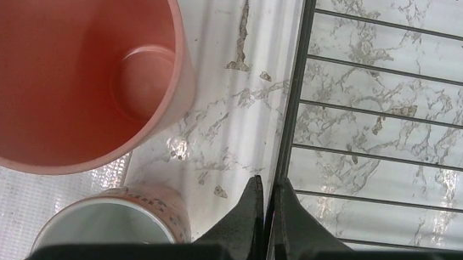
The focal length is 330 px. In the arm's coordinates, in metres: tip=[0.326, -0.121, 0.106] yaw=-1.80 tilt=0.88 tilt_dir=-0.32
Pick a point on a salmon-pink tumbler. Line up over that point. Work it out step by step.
Salmon-pink tumbler: at (75, 50)
Where the gripper would land: (257, 168)
Gap right in the picture ≈ -0.103 m
Gap up in the picture ≈ 0.069 m
Picture right, in the arm's axes = (cos(yaw), sin(yaw)) = (cos(-1.80), sin(-1.80)) = (-0.227, -0.974)
Picture up, in the arm's axes = (-sin(yaw), cos(yaw)) = (0.974, -0.227)
Move = gap right * picture right + gap up * picture up = -0.103 * (-0.227, -0.974) + 0.069 * (0.974, -0.227) = (0.091, 0.085) m
Target = tip + move = (0.326, -0.121) + (0.091, 0.085) = (0.417, -0.036) m
Length of the move = sqrt(0.091^2 + 0.085^2) = 0.125 m
Already lined up (within 0.02 m)? 0.125 >= 0.02, so no
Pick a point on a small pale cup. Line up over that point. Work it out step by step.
Small pale cup: at (100, 223)
Where the gripper would land: (257, 168)
Gap right in the picture ≈ -0.098 m
Gap up in the picture ≈ -0.030 m
Picture right, in the arm's axes = (cos(yaw), sin(yaw)) = (cos(-1.80), sin(-1.80)) = (-0.227, -0.974)
Picture up, in the arm's axes = (-sin(yaw), cos(yaw)) = (0.974, -0.227)
Move = gap right * picture right + gap up * picture up = -0.098 * (-0.227, -0.974) + (-0.030) * (0.974, -0.227) = (-0.007, 0.102) m
Target = tip + move = (0.326, -0.121) + (-0.007, 0.102) = (0.319, -0.019) m
Length of the move = sqrt((-0.007)^2 + 0.102^2) = 0.102 m
Already lined up (within 0.02 m)? 0.102 >= 0.02, so no
